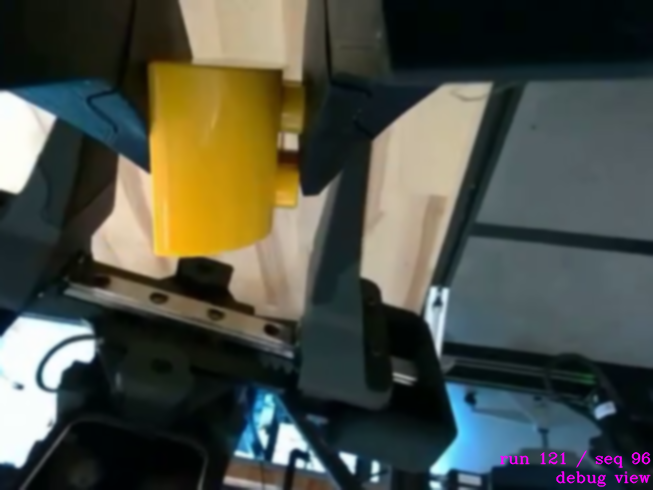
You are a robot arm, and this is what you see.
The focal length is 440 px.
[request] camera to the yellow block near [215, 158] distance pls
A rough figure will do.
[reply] About 3 in from the camera.
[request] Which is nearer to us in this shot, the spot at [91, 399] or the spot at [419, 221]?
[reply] The spot at [91, 399] sits closer.
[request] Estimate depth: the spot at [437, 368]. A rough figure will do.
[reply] Close to 6 in.
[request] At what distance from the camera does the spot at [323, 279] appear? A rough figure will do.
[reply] That's 5 in.
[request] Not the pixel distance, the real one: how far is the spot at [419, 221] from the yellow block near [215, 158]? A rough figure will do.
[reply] Around 14 in, point to point.
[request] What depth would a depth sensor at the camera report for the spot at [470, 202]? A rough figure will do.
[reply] 15 in or so.
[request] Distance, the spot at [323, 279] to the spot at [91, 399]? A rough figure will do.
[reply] The distance is about 3 in.
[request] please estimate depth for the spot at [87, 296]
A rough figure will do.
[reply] That's 6 in.
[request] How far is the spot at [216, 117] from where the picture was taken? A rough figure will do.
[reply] 3 in.
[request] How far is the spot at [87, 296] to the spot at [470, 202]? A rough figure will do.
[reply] About 13 in.
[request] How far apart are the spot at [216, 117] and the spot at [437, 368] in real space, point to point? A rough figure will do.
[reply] Around 5 in.
